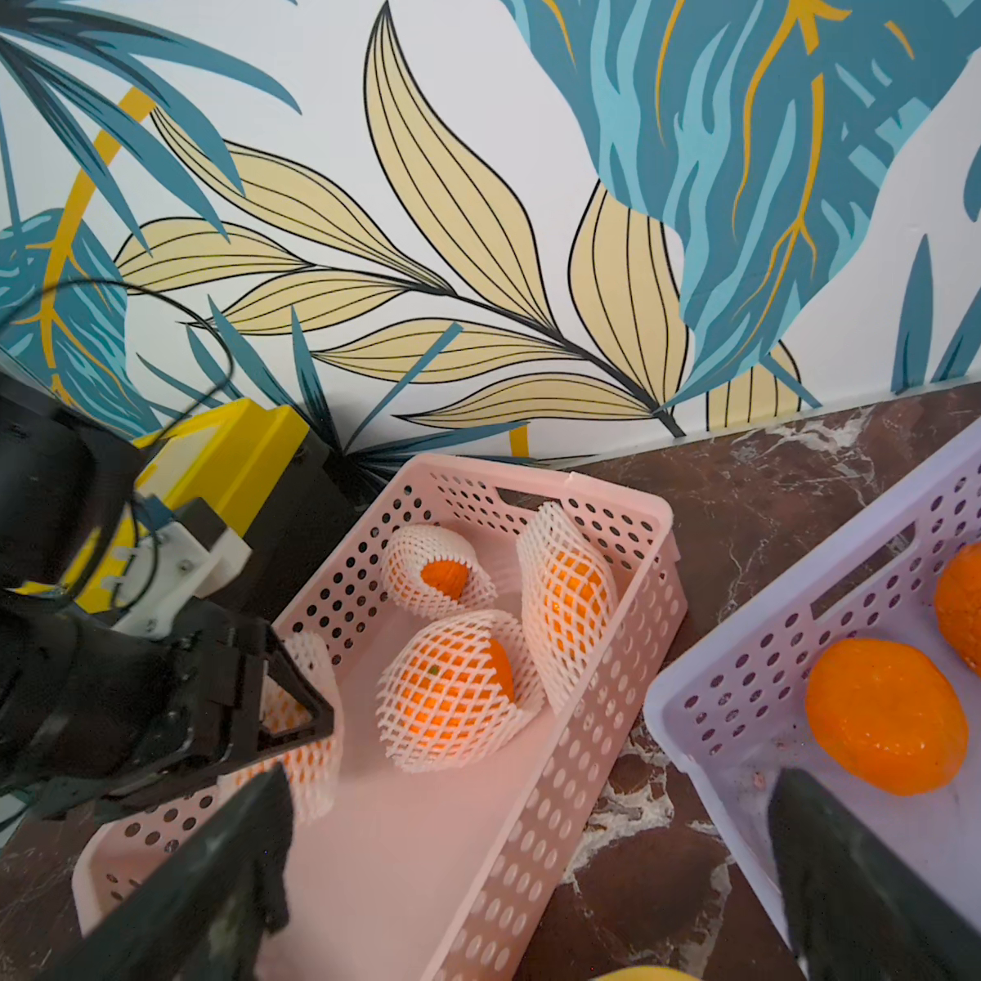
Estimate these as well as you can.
Is the purple basket @ [815, 595] on the left or right of the gripper as seen in the photo? Reply in plain English.
Looks like right.

From the fingertips, how far forward (along the gripper axis) is the purple basket @ [815, 595]? Reply in plain English.
Close to 15 cm.

